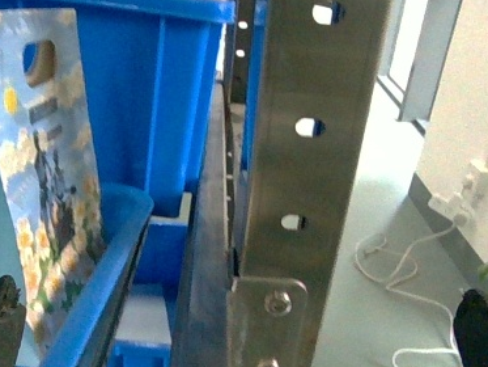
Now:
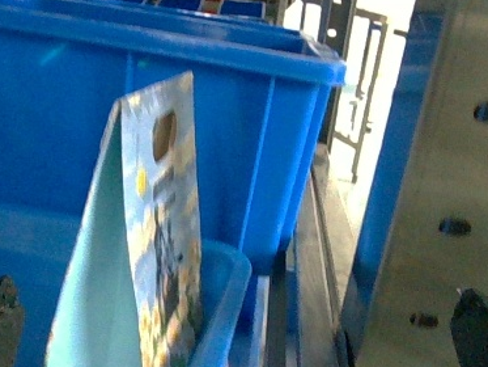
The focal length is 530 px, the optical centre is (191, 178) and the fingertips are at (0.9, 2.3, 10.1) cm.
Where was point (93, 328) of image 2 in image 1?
out of view
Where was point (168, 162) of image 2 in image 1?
[48, 91]
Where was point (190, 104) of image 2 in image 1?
[74, 40]
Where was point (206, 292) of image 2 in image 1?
[108, 232]
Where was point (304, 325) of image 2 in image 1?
[199, 248]
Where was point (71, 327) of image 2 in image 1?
out of view
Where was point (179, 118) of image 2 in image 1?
[60, 51]
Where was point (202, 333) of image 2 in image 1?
[98, 260]
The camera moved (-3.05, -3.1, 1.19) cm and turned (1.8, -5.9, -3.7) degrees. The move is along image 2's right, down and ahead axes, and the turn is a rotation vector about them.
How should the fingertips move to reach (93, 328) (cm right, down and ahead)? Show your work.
In image 1: out of view, so can't triangulate
Depth ≈ 22.8 cm
Right of the camera = (x − centre x) × depth / focal length = (93 − 191) × 22.8 / 530 = -4.2 cm
Down from the camera = (y − centre y) × depth / focal length = (328 − 178) × 22.8 / 530 = 6.5 cm
Offset = (right, down, depth) − fingertips = (-4.2, 6.5, 22.8) − (0.9, 2.3, 10.1) = (-5.1, 4.2, 12.7) cm
Would the fingertips close on that exact spot? no
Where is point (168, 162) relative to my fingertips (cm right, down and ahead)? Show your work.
In image 1: (48, 91)
Lens distortion: small
Corrected for the turn = (48, 91) rotated by (-1.8, 5.9, 3.7) degrees = (111, 103)
Disparity in y = 103 − 162 = -59 px
Pixels from centre = 103 − 178 = -75 px
Depth = (focal length × move down − pixels from centre × move ahead) / disparity = (530 × (-3.1) − (-75) × 1.19) / (-59) = (-1643 − (-89.25)) / (-59) = -1553.75 / (-59) = 26.3 cm
Right of the camera = (x − centre x) × depth / focal length = (168 − 191) × 26.3 / 530 = -1.1 cm
Down from the camera = (y − centre y) × depth / focal length = (162 − 178) × 26.3 / 530 = -0.8 cm
Offset = (right, down, depth) − fingertips = (-1.1, -0.8, 26.3) − (0.9, 2.3, 10.1) = (-2.0, -3.1, 16.2) cm
Would the fingertips close on that exact spot? no
